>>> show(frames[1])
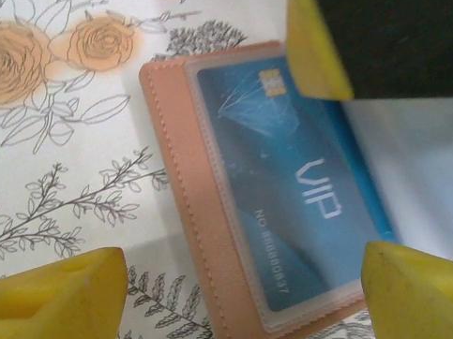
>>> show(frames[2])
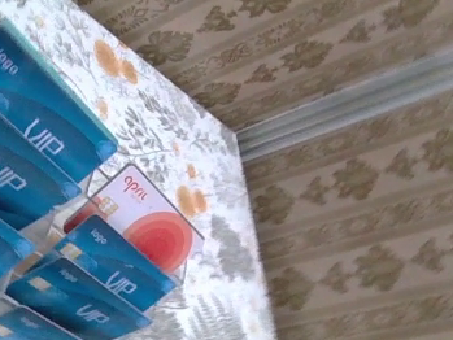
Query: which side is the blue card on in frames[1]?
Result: Right.
